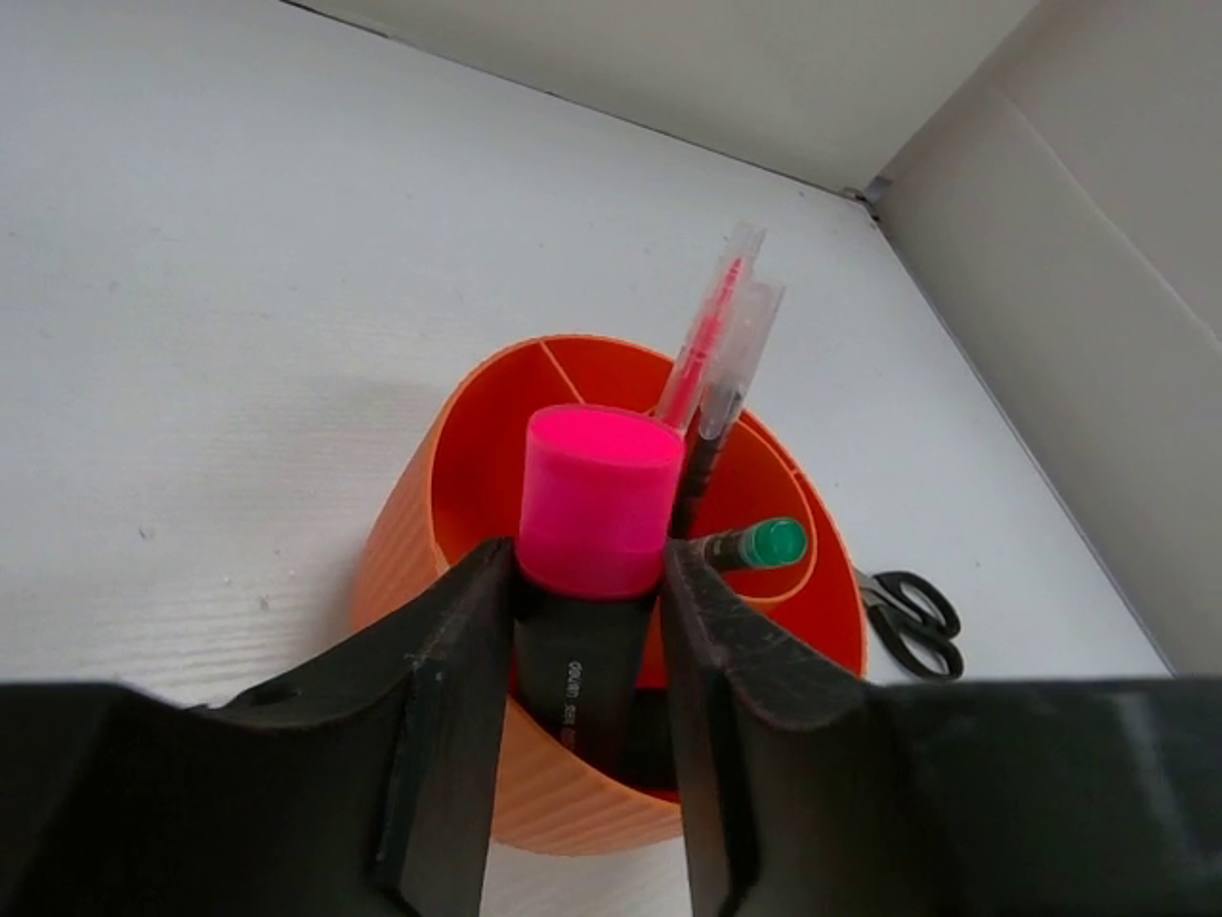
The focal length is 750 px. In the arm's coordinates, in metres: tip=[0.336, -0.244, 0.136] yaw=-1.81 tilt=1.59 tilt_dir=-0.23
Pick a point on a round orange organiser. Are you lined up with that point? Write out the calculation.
Round orange organiser: at (455, 497)
Spot straight below the gripper: (587, 550)
Gap right in the image ≈ 0.000 m
Gap up in the image ≈ 0.081 m
Image right, in the arm's axes = (cos(yaw), sin(yaw)) = (cos(-1.81), sin(-1.81)) = (-0.237, -0.972)
Image up, in the arm's axes = (-sin(yaw), cos(yaw)) = (0.972, -0.237)
Move = gap right × image right + gap up × image up = 0.000 × (-0.237, -0.972) + 0.081 × (0.972, -0.237) = (0.079, -0.019) m
Target = tip + move = (0.336, -0.244) + (0.079, -0.019) = (0.415, -0.263) m
Distance to move = √(0.079² + (-0.019)²) = 0.081 m
Lined up (within 0.02 m)? 0.081 ≥ 0.02, so no
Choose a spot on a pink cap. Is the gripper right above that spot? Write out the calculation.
Pink cap: at (604, 467)
Spot straight below the gripper: (587, 550)
Gap right in the image ≈ -0.014 m (measured parallel to the ground, though from here the point appears right of the landing spot)
Gap up in the image ≈ -0.006 m (measured parallel to the ground, though from here the point appears above the landing spot)
Image right, in the arm's axes = (cos(yaw), sin(yaw)) = (cos(-1.81), sin(-1.81)) = (-0.237, -0.972)
Image up, in the arm's axes = (-sin(yaw), cos(yaw)) = (0.972, -0.237)
Move = gap right × image right + gap up × image up = -0.014 × (-0.237, -0.972) + (-0.006) × (0.972, -0.237) = (-0.003, 0.015) m
Target = tip + move = (0.336, -0.244) + (-0.003, 0.015) = (0.333, -0.229) m
Distance to move = √((-0.003)² + 0.015²) = 0.015 m
Lined up (within 0.02 m)? 0.015 < 0.02, so yes
